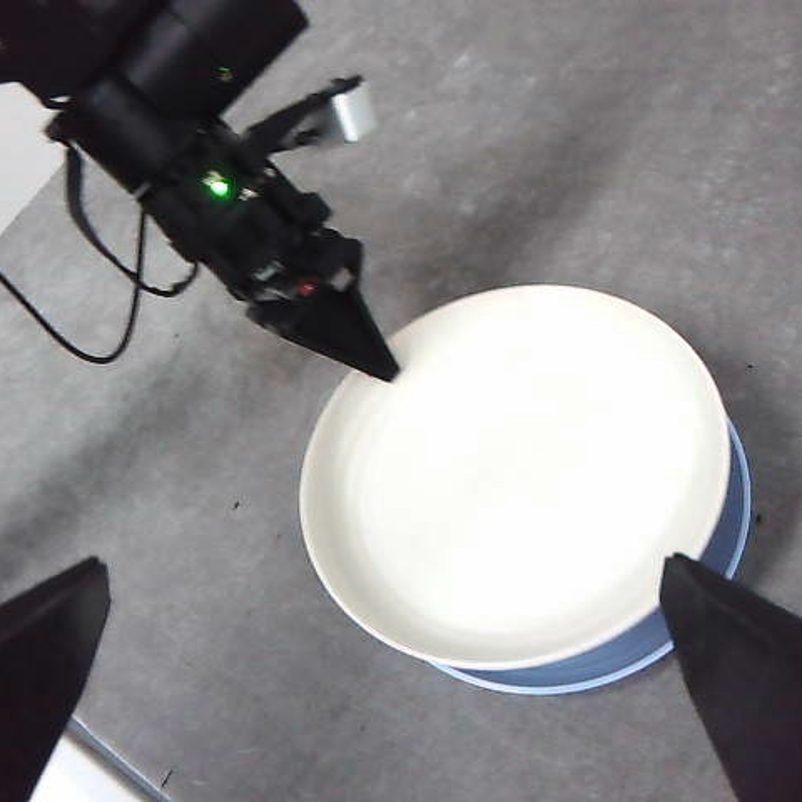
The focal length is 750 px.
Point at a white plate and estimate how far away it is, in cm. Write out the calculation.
Pixel: (498, 500)
Opposite edges: (319, 576), (711, 380)
Size in the image = √((711 - 319)² + (576 - 380)²) = 438 px
Physical size ≈ 20.2 cm
Depth = focal length × physical size / size in the image = 750 × 20.2 / 438 = 34.6 cm
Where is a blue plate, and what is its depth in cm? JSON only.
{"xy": [644, 644], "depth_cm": 33.3}
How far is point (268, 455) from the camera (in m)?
0.49
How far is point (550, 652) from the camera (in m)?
0.31
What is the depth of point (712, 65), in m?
0.53
